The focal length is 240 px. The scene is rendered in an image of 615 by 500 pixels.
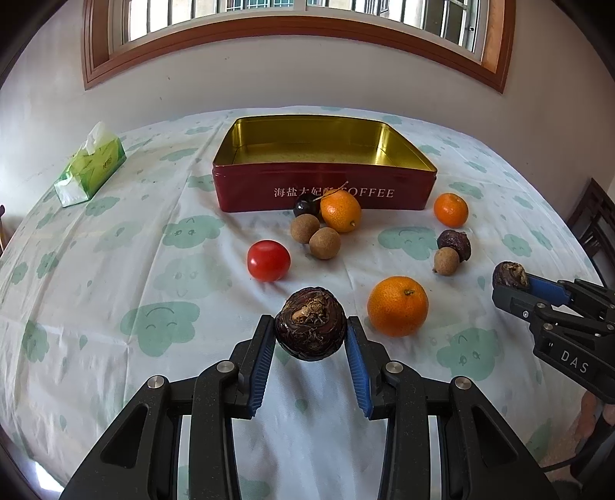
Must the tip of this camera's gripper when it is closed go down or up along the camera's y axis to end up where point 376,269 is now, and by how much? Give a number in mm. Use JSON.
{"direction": "up", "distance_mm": 28}

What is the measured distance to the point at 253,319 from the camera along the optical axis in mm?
154

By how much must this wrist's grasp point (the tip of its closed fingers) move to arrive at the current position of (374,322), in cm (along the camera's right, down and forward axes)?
(4.2, 0.5, 1.2)

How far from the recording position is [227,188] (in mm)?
200

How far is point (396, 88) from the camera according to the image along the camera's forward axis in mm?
568

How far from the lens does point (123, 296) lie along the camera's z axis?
15.3 centimetres

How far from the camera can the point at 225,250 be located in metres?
0.192

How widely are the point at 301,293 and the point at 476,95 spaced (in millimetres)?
982

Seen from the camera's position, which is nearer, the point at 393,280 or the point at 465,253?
the point at 393,280

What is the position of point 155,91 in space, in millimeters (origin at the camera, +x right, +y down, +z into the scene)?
(-491, -539, 486)

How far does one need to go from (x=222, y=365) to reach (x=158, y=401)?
0.028m

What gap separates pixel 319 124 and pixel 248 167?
0.197 metres

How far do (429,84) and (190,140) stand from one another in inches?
29.12

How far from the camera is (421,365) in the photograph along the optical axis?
0.136m

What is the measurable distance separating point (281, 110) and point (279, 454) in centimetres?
60.4

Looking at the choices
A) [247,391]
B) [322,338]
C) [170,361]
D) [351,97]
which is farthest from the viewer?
[351,97]

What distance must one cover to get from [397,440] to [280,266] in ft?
0.436

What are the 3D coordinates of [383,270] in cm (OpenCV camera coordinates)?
(6.1, 0.8, 18.8)

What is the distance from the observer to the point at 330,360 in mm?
138

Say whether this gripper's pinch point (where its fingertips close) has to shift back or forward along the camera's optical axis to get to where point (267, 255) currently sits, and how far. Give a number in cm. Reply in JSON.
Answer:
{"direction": "forward", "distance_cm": 3.0}

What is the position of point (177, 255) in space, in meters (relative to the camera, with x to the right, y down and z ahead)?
(-0.116, -0.004, 0.185)

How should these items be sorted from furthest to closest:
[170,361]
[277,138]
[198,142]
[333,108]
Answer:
[333,108] > [198,142] > [277,138] > [170,361]

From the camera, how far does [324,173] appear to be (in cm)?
20.1

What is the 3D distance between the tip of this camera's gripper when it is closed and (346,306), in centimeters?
4.3

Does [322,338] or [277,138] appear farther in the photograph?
[277,138]

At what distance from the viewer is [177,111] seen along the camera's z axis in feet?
1.830

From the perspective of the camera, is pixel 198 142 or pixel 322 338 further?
pixel 198 142
